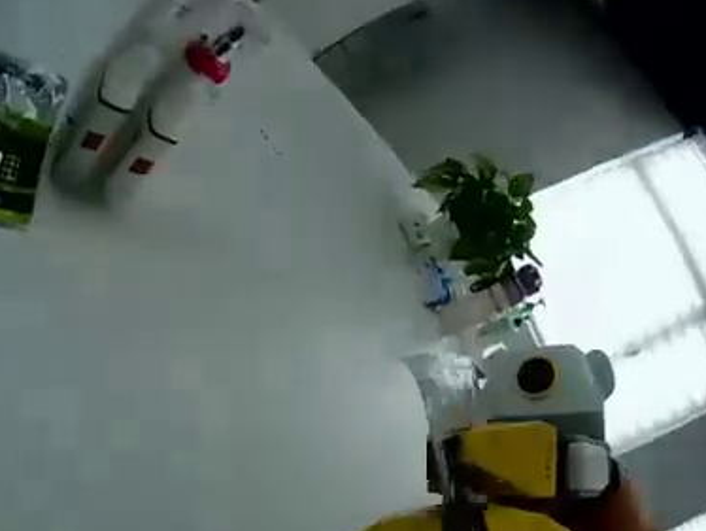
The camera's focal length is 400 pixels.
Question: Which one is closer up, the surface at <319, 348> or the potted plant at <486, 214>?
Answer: surface at <319, 348>

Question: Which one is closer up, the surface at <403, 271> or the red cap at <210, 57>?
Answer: red cap at <210, 57>

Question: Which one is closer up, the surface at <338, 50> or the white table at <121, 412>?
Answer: white table at <121, 412>

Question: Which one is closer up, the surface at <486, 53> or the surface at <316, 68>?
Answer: surface at <316, 68>

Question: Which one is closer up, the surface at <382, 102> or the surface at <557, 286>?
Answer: surface at <557, 286>

